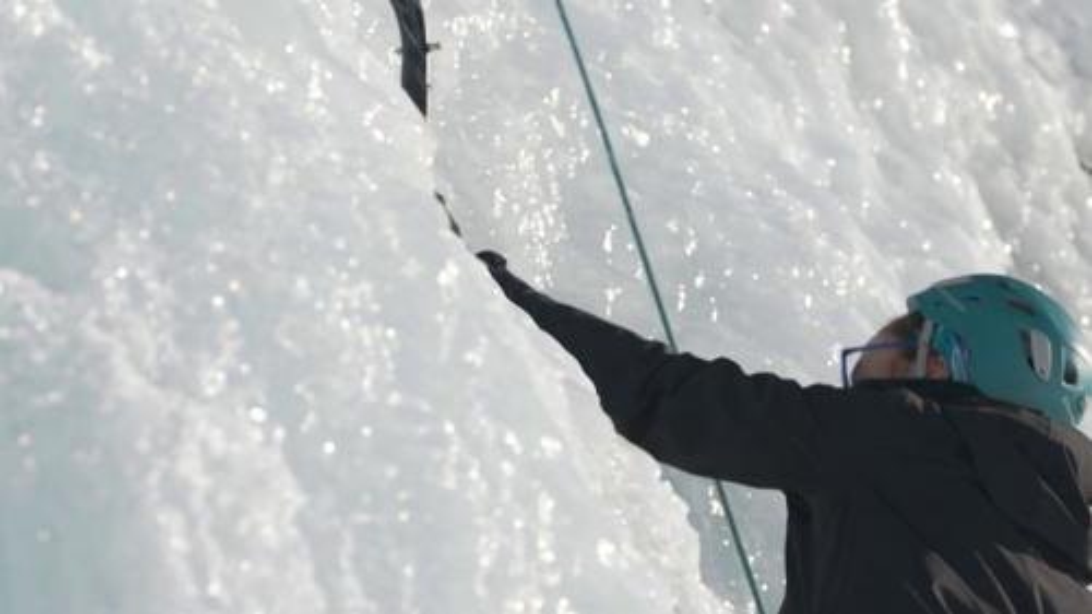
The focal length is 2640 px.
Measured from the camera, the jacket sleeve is 3.22m away.
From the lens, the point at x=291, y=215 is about 2.71m away.
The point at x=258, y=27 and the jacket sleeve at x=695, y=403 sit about 0.72m from each other.
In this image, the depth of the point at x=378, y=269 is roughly 2.71m.
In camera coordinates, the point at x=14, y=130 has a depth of 2.65m.
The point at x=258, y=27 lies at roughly 2.91m from the camera.
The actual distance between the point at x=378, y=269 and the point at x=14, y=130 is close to 0.39m.
